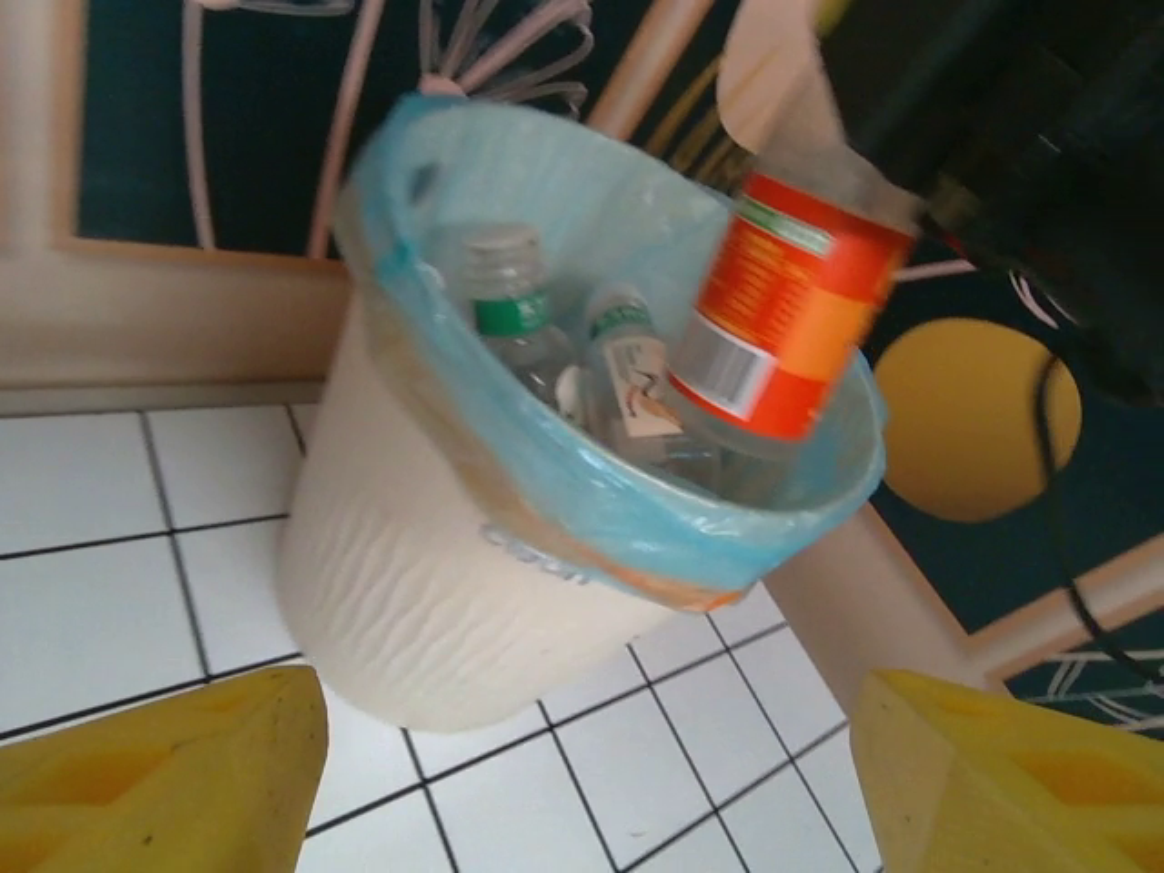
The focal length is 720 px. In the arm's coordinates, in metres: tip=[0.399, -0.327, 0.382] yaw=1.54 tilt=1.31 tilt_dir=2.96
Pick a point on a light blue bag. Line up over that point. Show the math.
Light blue bag: pixel (601, 519)
Where the gripper would land: below the image
Error right in the image ≈ 0.058 m
Error up in the image ≈ 0.122 m
Image right, in the arm's axes = (cos(yaw), sin(yaw)) = (cos(1.54), sin(1.54)) = (0.031, 1.000)
Image up, in the arm's axes = (-sin(yaw), cos(yaw)) = (-1.000, 0.031)
Move = error right * image right + error up * image up = 0.058 * (0.031, 1.000) + 0.122 * (-1.000, 0.031) = (-0.120, 0.062) m
New position = tip + move = (0.399, -0.327) + (-0.120, 0.062) = (0.279, -0.265) m
Length of the move = sqrt((-0.120)^2 + 0.062^2) = 0.135 m
Already lined up (within 0.02 m)? 0.135 >= 0.02, so no
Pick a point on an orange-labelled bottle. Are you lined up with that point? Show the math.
Orange-labelled bottle: pixel (792, 301)
Where the gripper would land: below the image
Error right in the image ≈ 0.072 m
Error up in the image ≈ 0.148 m
Image right, in the arm's axes = (cos(yaw), sin(yaw)) = (cos(1.54), sin(1.54)) = (0.031, 1.000)
Image up, in the arm's axes = (-sin(yaw), cos(yaw)) = (-1.000, 0.031)
Move = error right * image right + error up * image up = 0.072 * (0.031, 1.000) + 0.148 * (-1.000, 0.031) = (-0.146, 0.077) m
New position = tip + move = (0.399, -0.327) + (-0.146, 0.077) = (0.253, -0.250) m
Length of the move = sqrt((-0.146)^2 + 0.077^2) = 0.165 m
Lined up (within 0.02 m)? 0.165 >= 0.02, so no
